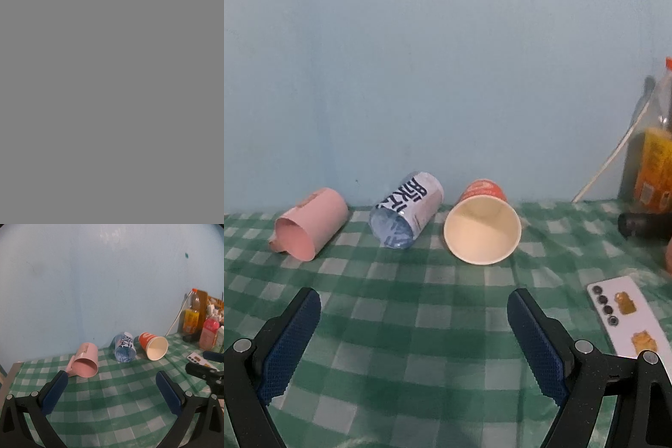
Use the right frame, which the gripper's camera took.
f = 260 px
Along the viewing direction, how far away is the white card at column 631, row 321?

21.6 centimetres

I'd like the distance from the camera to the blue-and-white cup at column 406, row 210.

31.0 centimetres

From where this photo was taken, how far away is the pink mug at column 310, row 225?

30.1 centimetres

